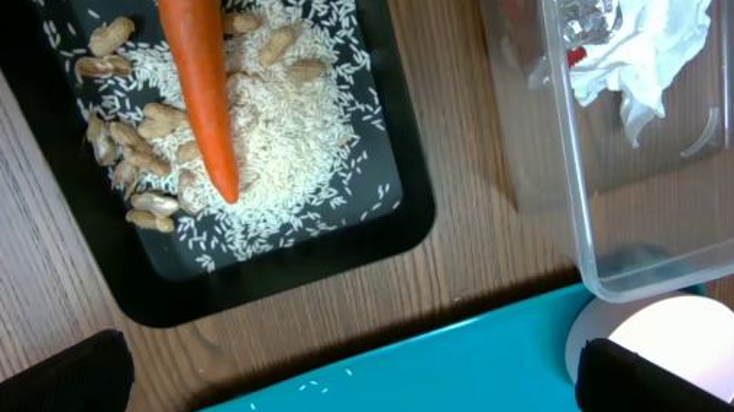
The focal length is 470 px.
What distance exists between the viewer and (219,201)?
0.284 metres

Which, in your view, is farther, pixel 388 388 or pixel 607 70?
pixel 388 388

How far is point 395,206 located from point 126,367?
225mm

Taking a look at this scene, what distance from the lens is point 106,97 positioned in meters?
0.258

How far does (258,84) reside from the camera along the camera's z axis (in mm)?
262

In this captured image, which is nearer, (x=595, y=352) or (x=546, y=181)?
(x=595, y=352)

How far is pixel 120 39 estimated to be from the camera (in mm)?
245

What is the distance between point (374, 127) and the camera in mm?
289

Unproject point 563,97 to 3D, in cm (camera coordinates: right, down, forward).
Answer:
(8.6, -4.7, 20.4)

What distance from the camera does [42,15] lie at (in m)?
0.241

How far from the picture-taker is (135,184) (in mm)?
271

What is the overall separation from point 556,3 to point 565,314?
0.777 ft

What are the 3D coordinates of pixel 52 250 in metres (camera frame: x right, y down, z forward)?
(-0.192, 0.027, 0.282)

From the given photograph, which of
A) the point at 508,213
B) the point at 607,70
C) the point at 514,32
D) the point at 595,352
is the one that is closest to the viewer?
the point at 595,352

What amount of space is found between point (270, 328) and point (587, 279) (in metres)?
0.201

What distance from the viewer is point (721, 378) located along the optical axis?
1.097 ft

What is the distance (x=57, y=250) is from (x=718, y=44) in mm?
447

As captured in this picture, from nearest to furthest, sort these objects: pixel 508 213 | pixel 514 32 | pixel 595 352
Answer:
1. pixel 595 352
2. pixel 514 32
3. pixel 508 213

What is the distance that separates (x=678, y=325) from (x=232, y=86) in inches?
12.70

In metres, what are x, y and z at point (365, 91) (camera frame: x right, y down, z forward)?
(-0.001, -0.069, 0.282)

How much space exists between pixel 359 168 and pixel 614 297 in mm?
156

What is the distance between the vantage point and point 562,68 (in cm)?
20.0

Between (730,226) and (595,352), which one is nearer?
(595,352)
